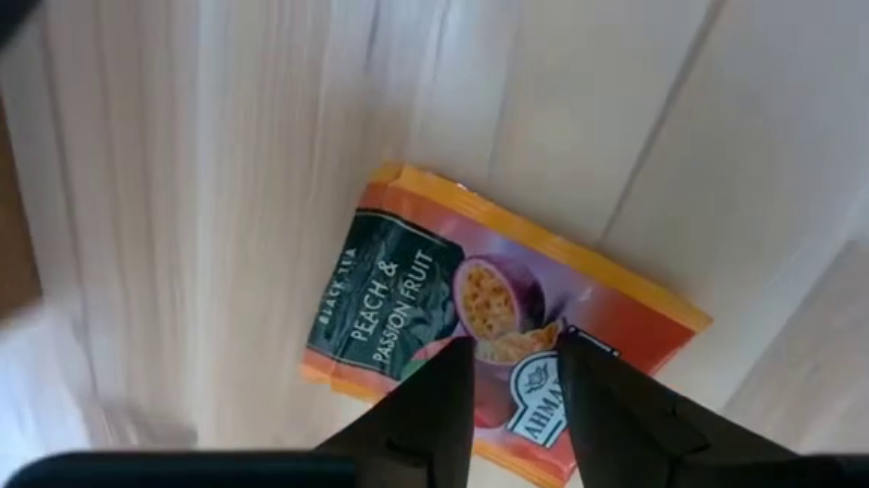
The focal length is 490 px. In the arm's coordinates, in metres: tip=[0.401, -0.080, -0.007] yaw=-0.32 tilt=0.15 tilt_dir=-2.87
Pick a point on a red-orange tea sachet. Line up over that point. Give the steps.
Red-orange tea sachet: at (490, 338)
Going straight down, the gripper lands at: (521, 359)
Error right in the picture ≈ -0.007 m
Error up in the picture ≈ 0.008 m
Picture right, in the arm's axes = (cos(yaw), sin(yaw)) = (cos(-0.32), sin(-0.32)) = (0.949, -0.315)
Picture up, in the arm's axes = (-sin(yaw), cos(yaw)) = (0.315, 0.949)
Move = error right × picture right + error up × picture up = -0.007 × (0.949, -0.315) + 0.008 × (0.315, 0.949) = (-0.004, 0.010) m
Goal = tip + move = (0.401, -0.080) + (-0.004, 0.010) = (0.397, -0.070) m
Distance to move = √((-0.004)² + 0.010²) = 0.011 m
Lined up before the move (within 0.02 m)? 0.011 < 0.02, so yes
